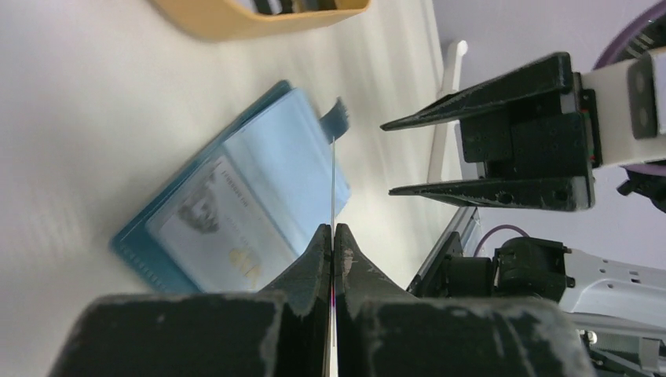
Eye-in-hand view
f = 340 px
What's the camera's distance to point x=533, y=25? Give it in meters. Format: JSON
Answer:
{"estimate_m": 0.592}
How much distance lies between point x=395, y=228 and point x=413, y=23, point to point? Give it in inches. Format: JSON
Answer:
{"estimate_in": 12.4}
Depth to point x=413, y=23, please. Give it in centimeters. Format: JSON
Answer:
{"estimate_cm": 49.7}
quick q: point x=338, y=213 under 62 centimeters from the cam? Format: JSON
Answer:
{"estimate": true}
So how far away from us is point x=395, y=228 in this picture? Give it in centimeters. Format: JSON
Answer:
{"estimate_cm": 37.9}
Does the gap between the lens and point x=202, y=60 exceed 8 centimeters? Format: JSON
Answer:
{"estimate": true}
